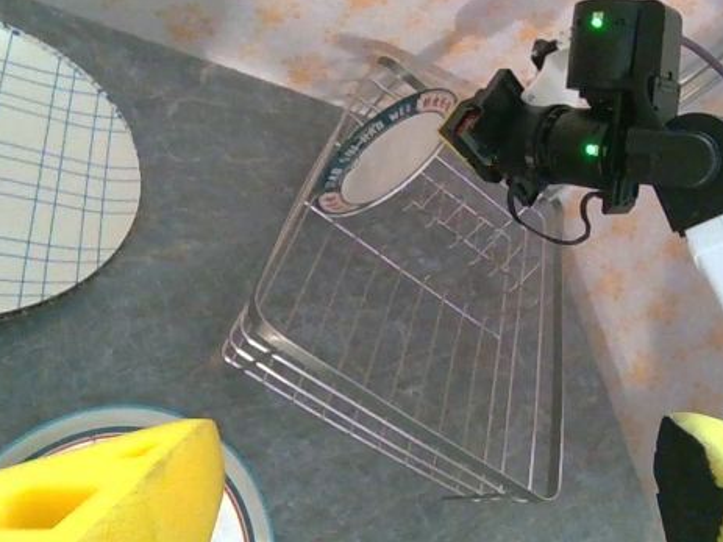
> How far should you strafe to line up with the edge-on plate at (81,428) (millimetres)? Number only. Use signs: + is left.
228
> Range to the edge-on plate at (81,428) (millimetres)? Number only.
390
